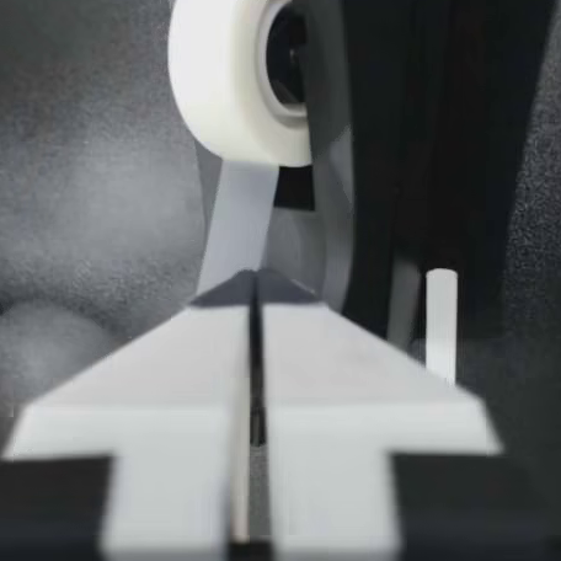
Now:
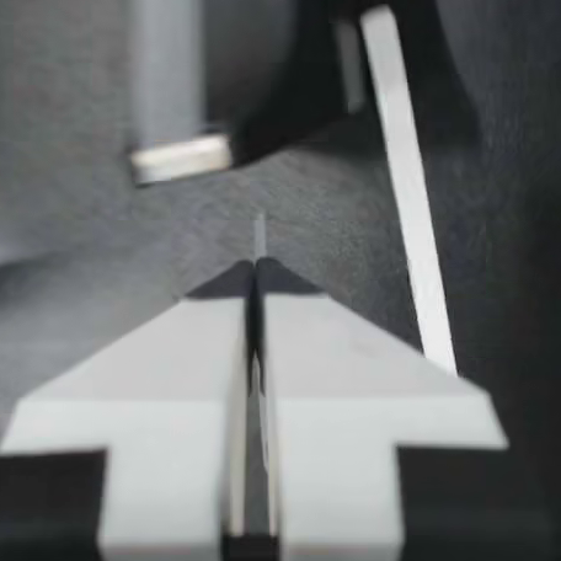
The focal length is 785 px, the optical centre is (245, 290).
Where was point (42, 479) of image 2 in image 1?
on the gripper
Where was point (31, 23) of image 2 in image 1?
[123, 137]
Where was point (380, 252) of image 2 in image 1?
hidden
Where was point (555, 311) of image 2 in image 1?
out of view
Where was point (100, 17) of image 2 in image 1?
[185, 159]
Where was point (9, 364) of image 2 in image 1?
hidden
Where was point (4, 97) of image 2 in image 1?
[89, 189]
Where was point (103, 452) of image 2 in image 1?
on the gripper
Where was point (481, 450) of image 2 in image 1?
on the gripper
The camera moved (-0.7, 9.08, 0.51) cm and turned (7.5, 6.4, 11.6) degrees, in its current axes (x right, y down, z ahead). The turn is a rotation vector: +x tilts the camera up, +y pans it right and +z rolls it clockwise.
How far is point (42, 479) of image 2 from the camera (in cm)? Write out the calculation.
In image 1: it moves with the camera, so can't triangulate
Depth ≈ 6.1 cm
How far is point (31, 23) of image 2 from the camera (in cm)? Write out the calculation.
In image 1: (123, 137)
Lens distortion: small
Corrected for the turn = (123, 137) rotated by (-7.5, -6.4, -11.6) degrees = (16, 275)
Disparity in y = 275 − 23 = 252 px
Pixels from centre = 275 − 290 = -15 px
Depth = (focal length × move down − pixels from centre × move ahead) ÷ disparity = (785 × 9.08 − (-15) × 0.51) ÷ 252 = (7127.8 − (-7.65)) ÷ 252 = 7135.45 ÷ 252 = 28.3 cm
